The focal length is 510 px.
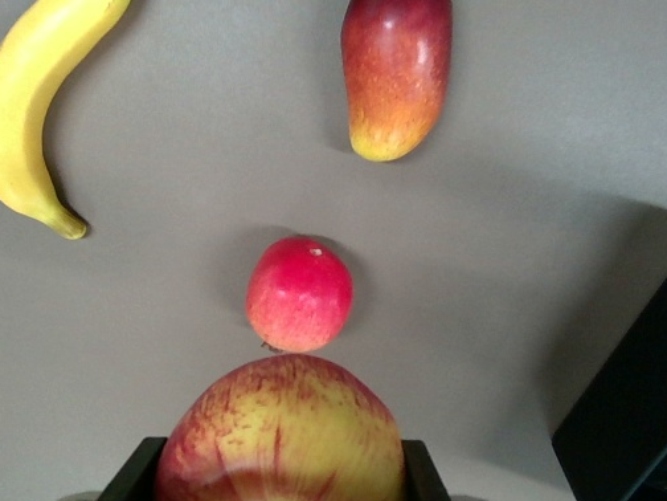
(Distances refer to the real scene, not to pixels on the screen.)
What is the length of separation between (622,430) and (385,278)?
0.204m

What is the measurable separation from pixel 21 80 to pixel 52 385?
0.257 m

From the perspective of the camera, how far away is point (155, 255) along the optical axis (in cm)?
39.9

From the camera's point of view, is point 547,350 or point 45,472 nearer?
point 547,350

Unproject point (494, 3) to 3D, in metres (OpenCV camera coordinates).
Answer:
(0.105, -0.161, 0.347)

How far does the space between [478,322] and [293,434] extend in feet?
1.034

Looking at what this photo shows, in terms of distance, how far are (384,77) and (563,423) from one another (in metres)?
0.330

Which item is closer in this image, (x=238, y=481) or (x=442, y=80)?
(x=238, y=481)

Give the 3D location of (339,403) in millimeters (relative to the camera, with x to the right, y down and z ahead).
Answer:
(2, 41, 135)

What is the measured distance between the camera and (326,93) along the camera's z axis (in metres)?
0.363

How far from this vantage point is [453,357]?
1.391 feet

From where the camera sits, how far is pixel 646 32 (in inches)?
13.85

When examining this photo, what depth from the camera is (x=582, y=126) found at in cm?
37.0

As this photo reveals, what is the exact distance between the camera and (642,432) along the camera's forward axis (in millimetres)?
352

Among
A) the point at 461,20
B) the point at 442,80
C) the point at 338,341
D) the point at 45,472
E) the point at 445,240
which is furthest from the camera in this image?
the point at 45,472

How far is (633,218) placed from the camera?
0.389m

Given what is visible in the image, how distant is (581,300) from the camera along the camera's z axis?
0.409 meters

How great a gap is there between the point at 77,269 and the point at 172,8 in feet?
0.687

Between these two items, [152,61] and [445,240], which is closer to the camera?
[152,61]

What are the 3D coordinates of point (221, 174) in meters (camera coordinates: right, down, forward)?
(-0.083, -0.056, 0.380)

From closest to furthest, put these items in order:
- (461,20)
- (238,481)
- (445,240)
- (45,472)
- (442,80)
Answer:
(238,481) < (442,80) < (461,20) < (445,240) < (45,472)

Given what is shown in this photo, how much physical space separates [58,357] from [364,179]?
0.981 ft

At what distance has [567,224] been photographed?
39.0 cm
